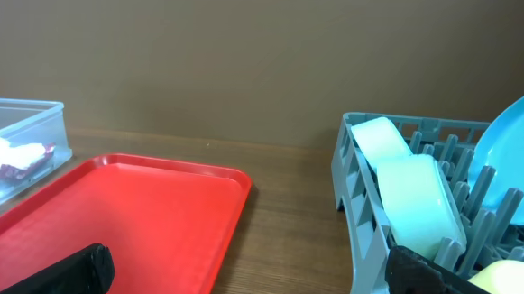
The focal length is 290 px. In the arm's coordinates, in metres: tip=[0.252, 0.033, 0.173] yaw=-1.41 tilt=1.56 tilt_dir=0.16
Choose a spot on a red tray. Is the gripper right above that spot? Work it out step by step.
Red tray: at (153, 206)
Going straight down, the gripper lands: below the image
Error right in the image ~ -0.133 m
Error up in the image ~ 0.275 m
Image right, in the arm's axes = (cos(yaw), sin(yaw)) = (cos(-1.41), sin(-1.41)) = (0.160, -0.987)
Image up, in the arm's axes = (-sin(yaw), cos(yaw)) = (0.987, 0.160)
Move = error right * image right + error up * image up = -0.133 * (0.160, -0.987) + 0.275 * (0.987, 0.160) = (0.250, 0.175) m
New position = tip + move = (0.252, 0.033) + (0.250, 0.175) = (0.502, 0.208) m
Length of the move = sqrt(0.250**2 + 0.175**2) = 0.305 m
Lined up (within 0.02 m)? 0.305 >= 0.02, so no
